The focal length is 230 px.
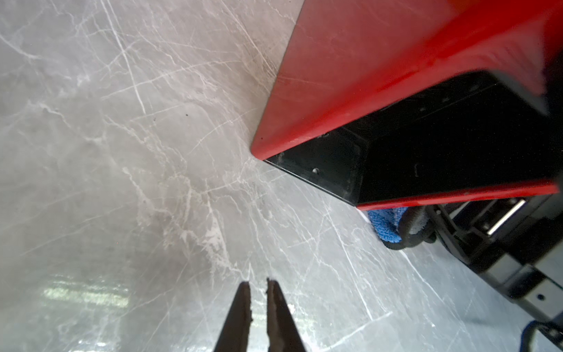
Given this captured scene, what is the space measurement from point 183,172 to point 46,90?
89 mm

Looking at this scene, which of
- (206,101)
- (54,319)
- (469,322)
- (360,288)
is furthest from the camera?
(469,322)

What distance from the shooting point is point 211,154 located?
15.6 cm

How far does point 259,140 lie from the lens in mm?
158

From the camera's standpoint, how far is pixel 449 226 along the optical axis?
0.598 ft

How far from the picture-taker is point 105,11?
0.140 m

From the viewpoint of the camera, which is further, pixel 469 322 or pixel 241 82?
pixel 469 322

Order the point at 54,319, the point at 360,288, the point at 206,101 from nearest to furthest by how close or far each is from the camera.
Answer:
1. the point at 54,319
2. the point at 206,101
3. the point at 360,288

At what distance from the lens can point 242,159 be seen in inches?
6.50

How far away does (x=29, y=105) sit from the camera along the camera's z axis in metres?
0.117

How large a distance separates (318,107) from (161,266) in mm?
123

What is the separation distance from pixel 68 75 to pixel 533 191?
0.241 m

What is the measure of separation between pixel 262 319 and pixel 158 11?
0.701ft

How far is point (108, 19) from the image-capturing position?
140mm

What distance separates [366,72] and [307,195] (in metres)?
0.110

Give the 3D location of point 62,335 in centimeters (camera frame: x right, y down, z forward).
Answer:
(-11.2, 7.7, 11.3)

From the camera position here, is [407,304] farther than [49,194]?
Yes

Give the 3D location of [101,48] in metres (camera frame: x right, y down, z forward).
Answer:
(-0.117, -0.078, 0.136)

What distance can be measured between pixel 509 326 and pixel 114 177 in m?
0.368

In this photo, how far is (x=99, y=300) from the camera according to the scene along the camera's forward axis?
12.1 cm

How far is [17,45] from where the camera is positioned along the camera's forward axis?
118mm

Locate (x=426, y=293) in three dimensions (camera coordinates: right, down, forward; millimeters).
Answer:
(123, 94, 217)
